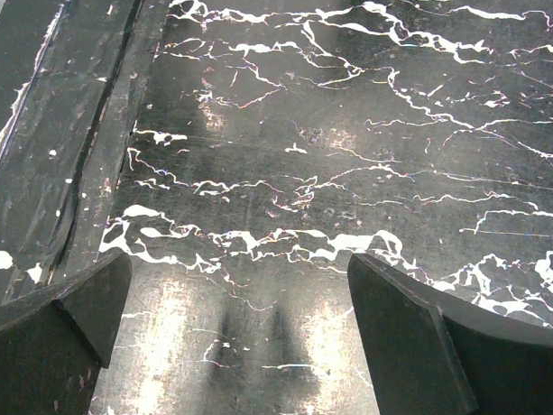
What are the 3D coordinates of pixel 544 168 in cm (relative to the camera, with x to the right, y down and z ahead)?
(20.2, -3.0, 31.2)

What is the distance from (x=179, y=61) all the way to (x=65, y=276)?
0.199 m

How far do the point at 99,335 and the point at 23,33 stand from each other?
1.123 ft

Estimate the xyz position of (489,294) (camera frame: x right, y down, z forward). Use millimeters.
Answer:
(145, 60, 279)

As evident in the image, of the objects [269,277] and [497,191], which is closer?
[269,277]

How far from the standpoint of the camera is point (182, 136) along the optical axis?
30.8 centimetres

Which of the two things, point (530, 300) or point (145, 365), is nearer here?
point (145, 365)

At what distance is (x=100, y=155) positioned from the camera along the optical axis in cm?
31.1

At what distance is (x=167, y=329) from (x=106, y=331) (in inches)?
5.78

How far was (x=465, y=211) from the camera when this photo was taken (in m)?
0.298

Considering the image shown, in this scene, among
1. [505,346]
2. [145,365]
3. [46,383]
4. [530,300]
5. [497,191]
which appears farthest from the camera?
[497,191]

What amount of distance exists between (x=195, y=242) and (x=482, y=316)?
0.718ft

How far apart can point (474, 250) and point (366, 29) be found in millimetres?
206

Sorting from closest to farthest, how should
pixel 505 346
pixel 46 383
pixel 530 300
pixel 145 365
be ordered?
pixel 505 346 < pixel 46 383 < pixel 145 365 < pixel 530 300

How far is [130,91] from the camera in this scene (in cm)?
32.8

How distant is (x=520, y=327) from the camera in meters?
0.082

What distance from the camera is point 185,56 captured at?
1.095 feet

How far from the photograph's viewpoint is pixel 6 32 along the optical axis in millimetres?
333

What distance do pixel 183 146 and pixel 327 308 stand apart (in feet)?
0.536

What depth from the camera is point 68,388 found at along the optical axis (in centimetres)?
9.4

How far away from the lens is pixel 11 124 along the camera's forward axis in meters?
0.304

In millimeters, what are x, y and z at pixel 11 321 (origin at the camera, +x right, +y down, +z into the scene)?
(-56, 24, 77)

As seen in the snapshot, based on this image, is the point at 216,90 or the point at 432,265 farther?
the point at 216,90
